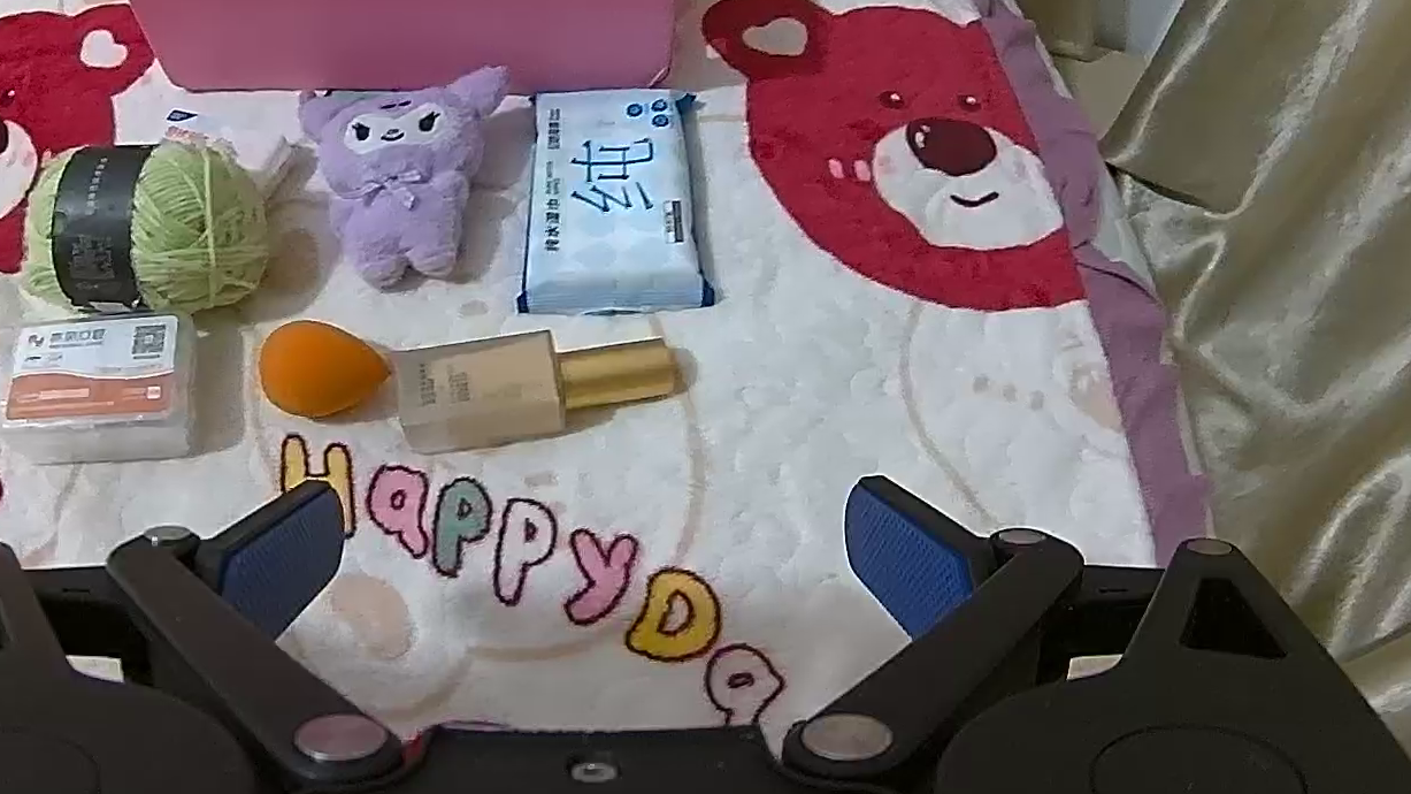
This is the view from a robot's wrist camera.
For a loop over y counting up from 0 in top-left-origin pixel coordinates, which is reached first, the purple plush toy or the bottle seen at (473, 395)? the purple plush toy
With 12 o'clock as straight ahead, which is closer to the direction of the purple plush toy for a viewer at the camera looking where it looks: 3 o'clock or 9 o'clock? 9 o'clock
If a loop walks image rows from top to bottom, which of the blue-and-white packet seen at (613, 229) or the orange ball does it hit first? the blue-and-white packet
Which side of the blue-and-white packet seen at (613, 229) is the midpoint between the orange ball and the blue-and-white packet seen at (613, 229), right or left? left
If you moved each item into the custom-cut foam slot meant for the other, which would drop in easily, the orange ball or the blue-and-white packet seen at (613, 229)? the orange ball
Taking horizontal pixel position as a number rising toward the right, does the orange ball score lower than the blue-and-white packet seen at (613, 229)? yes
